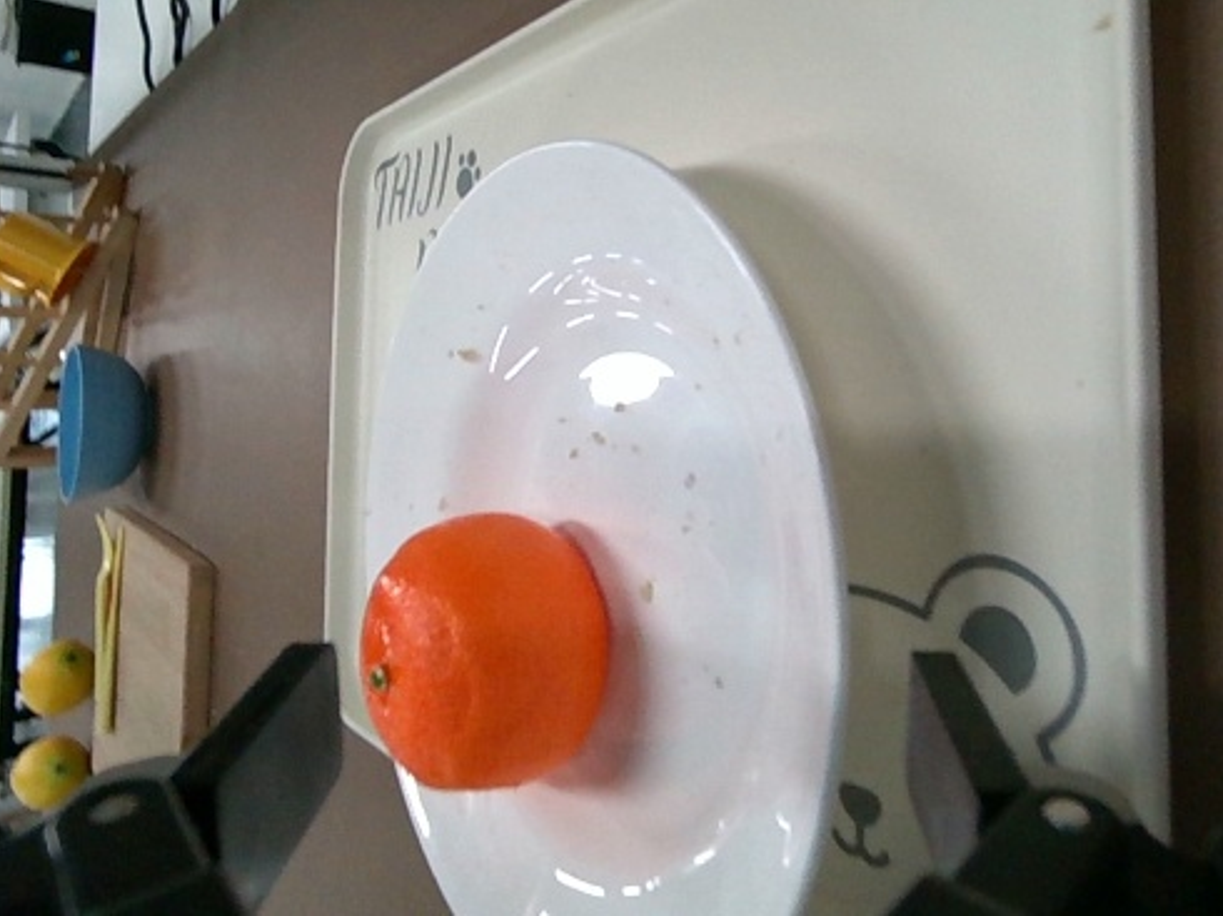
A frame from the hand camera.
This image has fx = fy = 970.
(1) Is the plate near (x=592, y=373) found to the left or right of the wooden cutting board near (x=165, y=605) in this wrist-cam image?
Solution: right
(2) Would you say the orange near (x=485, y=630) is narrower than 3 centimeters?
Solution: no
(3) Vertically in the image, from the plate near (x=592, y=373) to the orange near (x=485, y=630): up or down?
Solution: down
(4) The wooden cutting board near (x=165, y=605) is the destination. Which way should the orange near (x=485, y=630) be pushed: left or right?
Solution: left
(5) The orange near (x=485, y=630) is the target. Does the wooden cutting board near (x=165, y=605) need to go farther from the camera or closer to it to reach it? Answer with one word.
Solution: closer
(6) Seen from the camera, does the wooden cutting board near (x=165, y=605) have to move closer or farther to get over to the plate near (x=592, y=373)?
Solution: closer
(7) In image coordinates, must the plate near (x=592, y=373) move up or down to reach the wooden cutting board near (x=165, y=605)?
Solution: down
